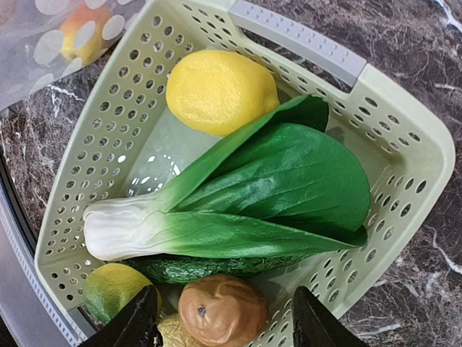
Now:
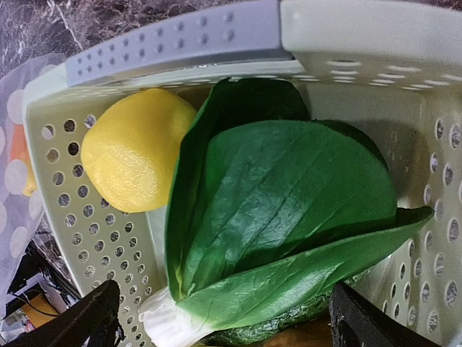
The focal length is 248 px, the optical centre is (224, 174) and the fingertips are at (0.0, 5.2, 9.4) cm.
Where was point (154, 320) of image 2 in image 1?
[104, 222]
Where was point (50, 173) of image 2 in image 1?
[133, 46]
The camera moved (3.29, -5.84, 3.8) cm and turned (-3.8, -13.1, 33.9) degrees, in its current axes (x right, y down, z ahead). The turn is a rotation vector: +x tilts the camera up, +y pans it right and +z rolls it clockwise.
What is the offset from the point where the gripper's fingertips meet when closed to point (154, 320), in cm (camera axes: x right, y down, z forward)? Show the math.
Same point in image 1: (104, 222)
Lens distortion: too large to triangulate
Depth by eye ~ 17.7 cm
Right of the camera ~ -5.8 cm
Down from the camera ~ 12.2 cm
Offset = (right, down, depth) - fingertips = (-5.8, 12.2, 17.7) - (0.0, 5.2, 9.4) = (-5.8, 7.0, 8.3) cm
Would the fingertips close on that exact spot? no
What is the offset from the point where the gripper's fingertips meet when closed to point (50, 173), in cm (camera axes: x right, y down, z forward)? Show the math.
Same point in image 1: (133, 46)
Lens distortion: too large to triangulate
Depth by eye ~ 12.5 cm
Right of the camera ~ -10.6 cm
Down from the camera ~ -0.1 cm
Offset = (right, down, depth) - fingertips = (-10.6, -0.1, 12.5) - (0.0, 5.2, 9.4) = (-10.6, -5.3, 3.1) cm
Would the fingertips close on that exact spot? no
